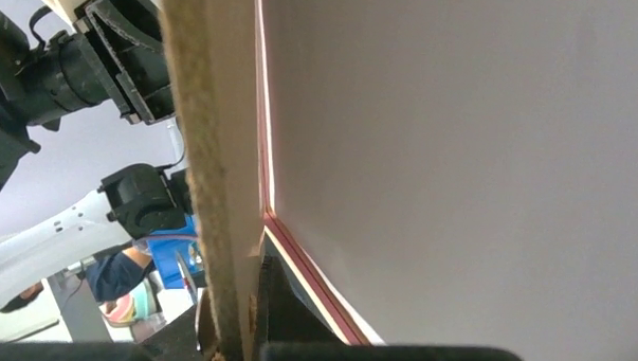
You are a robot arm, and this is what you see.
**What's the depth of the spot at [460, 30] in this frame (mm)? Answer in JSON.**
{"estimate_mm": 194}

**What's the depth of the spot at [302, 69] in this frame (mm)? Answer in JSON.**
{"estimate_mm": 326}

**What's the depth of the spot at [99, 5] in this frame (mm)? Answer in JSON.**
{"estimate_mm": 340}

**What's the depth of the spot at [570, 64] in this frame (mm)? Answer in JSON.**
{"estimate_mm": 159}

